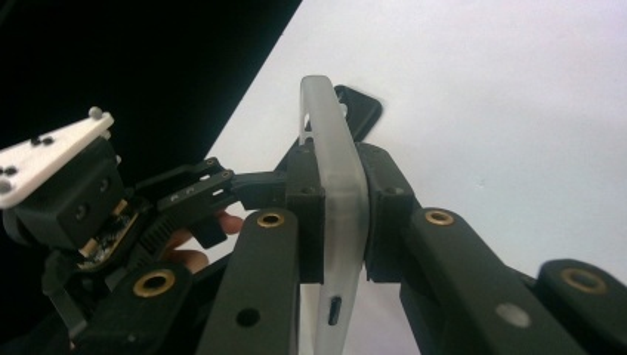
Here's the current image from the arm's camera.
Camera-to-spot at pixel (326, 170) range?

Approximately 91 mm.

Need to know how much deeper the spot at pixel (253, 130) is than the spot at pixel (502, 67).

Close to 213 mm.

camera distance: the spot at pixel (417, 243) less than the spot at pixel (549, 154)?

yes

